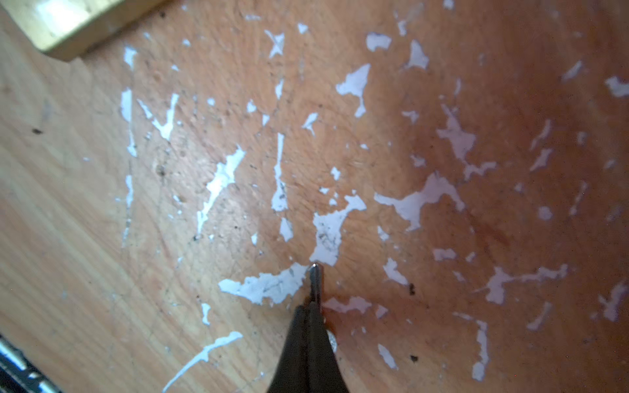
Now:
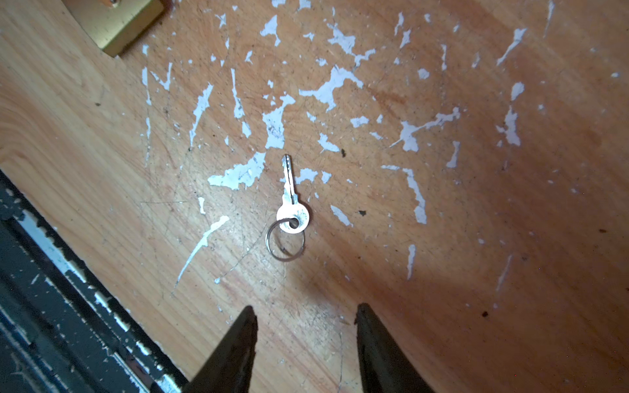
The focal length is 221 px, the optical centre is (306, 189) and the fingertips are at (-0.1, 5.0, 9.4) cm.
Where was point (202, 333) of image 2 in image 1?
out of view
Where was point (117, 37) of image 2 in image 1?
[75, 35]
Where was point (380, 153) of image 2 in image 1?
[457, 298]
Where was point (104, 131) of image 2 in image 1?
[50, 179]
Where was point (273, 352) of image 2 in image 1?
out of view
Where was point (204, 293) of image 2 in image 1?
out of view
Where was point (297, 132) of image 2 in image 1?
[359, 250]
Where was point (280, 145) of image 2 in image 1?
[331, 261]
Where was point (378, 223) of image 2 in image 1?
[428, 372]
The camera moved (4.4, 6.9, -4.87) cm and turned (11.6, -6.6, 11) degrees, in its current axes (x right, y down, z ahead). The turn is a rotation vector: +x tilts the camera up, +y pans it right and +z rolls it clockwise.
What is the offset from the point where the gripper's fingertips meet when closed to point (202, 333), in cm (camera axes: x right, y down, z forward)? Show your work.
In image 1: out of view, so can't triangulate
Depth ≈ 13.9 cm
Right of the camera ≈ -6.6 cm
Down from the camera ≈ 8.5 cm
From the fingertips = (right, down, depth) - fingertips = (-6.6, 8.5, 13.9) - (-0.1, 5.0, 9.4) = (-6.5, 3.5, 4.5) cm
Between the fingers? no
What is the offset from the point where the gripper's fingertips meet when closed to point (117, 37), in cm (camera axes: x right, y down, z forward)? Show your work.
In image 1: (75, 35)
Lens distortion: small
Without the rotation = (75, 35) rotated by (-11.6, 6.6, -11) degrees = (123, 140)
Disparity in y = 140 - 37 = 103 px
Pixels from centre = 140 - 189 = -49 px
Depth = (focal length * move down - pixels from centre * move ahead) / disparity = (221 * 6.9 - (-49) * (-4.87)) / 103 = (1524.9 - 238.63) / 103 = 1286.27 / 103 = 12.5 cm
Right of the camera ≈ -10.8 cm
Down from the camera ≈ -8.1 cm
From the fingertips = (right, down, depth) - fingertips = (-10.8, -8.1, 12.5) - (-0.1, 5.0, 9.4) = (-10.7, -13.1, 3.1) cm
Between the fingers? no
